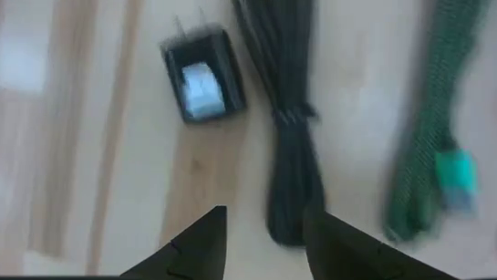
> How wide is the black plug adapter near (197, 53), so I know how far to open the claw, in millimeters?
~30 mm
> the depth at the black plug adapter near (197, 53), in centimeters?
~13.0 cm
